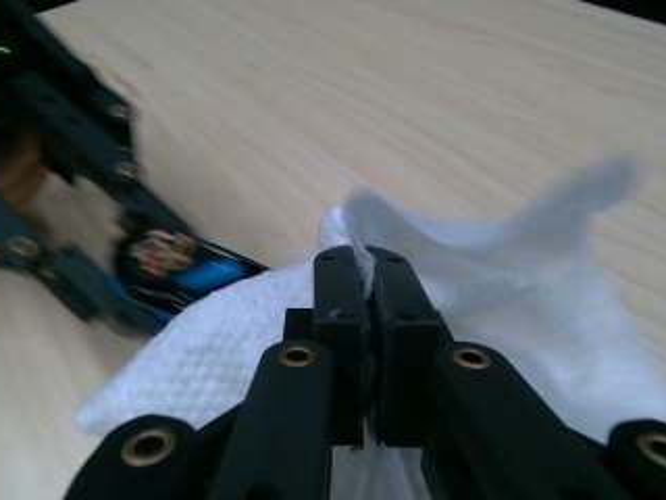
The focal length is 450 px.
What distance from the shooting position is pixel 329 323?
73 mm

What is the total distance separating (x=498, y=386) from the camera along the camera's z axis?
0.06 meters

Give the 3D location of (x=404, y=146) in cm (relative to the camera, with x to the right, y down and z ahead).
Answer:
(4.2, -6.0, 26.6)

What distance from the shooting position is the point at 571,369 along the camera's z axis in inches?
6.66

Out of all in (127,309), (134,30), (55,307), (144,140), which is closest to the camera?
(127,309)

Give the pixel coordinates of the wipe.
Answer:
(496, 271)

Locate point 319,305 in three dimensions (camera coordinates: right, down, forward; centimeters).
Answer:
(-0.2, 1.0, 7.9)

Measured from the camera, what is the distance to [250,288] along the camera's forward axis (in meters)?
0.11

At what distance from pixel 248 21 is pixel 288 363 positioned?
387mm

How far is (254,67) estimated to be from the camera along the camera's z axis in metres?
0.33

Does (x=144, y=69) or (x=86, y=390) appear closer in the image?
(x=86, y=390)

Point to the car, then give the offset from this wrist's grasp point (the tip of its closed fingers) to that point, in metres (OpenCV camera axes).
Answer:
[184,267], offset (-0.055, 0.000, 0.041)

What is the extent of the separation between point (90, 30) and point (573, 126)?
392 millimetres

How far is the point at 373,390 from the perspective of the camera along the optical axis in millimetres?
83

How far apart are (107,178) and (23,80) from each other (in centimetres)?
4.1

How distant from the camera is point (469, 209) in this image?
23.2 centimetres

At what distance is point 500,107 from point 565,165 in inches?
2.42

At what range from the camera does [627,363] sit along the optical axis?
17.0cm

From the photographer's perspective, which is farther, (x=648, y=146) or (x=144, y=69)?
(x=144, y=69)
